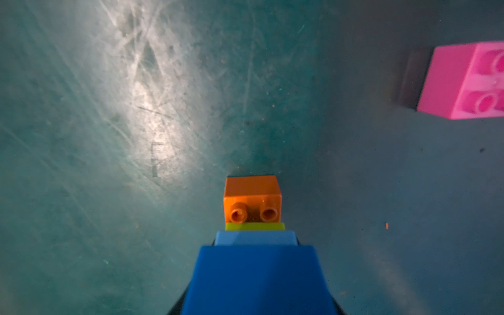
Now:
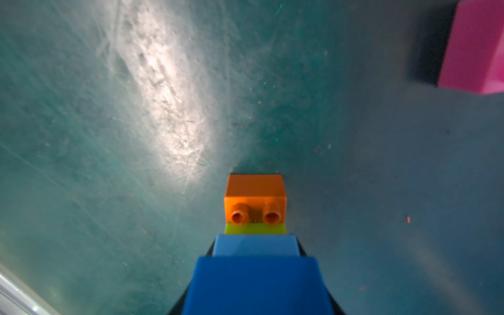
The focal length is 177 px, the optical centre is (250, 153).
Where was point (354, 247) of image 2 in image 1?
[340, 251]
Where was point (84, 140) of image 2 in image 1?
[92, 122]
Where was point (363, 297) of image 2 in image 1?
[343, 303]
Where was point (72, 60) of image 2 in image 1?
[99, 40]
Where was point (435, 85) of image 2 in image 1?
[415, 109]
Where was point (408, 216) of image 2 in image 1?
[386, 223]
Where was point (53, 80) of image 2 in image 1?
[73, 57]
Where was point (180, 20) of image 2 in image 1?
[213, 22]
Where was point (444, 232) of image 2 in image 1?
[414, 240]
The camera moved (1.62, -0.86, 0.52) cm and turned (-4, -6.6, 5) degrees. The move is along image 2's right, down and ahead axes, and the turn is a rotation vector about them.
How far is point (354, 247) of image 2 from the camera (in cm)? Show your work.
In image 1: (340, 251)
Lens distortion: small, but non-square pixels can throw off triangulation
Estimated depth ≈ 12.9 cm
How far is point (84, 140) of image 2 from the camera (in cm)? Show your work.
In image 1: (92, 122)
Lens distortion: small
With the camera's turn undone = (92, 122) rotated by (4, 6.6, -5) degrees = (121, 125)
Parallax in x = 121 - 84 = 37 px
Pixels from centre = 121 - 250 = -129 px
Depth = (focal length · move right - pixels from centre · move ahead) / parallax = (177 · 1.62 - (-129) · 0.52) / 37 = (286.74 - (-67.08)) / 37 = 353.82 / 37 = 9.6 cm
